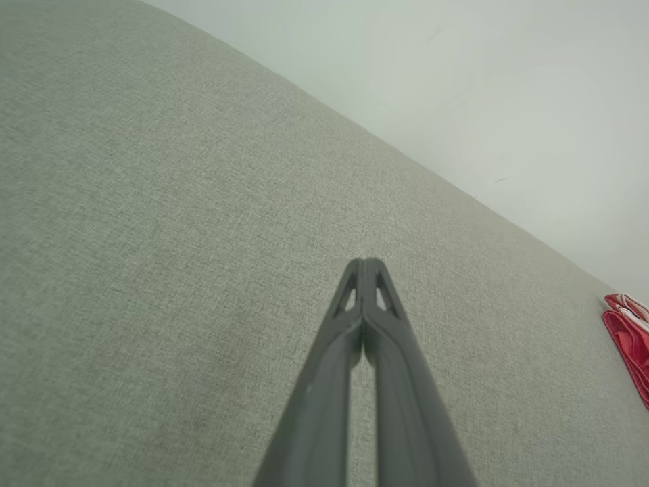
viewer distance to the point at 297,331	7.4 in.
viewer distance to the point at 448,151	23.0 in.
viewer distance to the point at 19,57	8.9 in.
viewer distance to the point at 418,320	9.1 in.
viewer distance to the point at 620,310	15.6 in.
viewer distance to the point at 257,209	8.9 in.
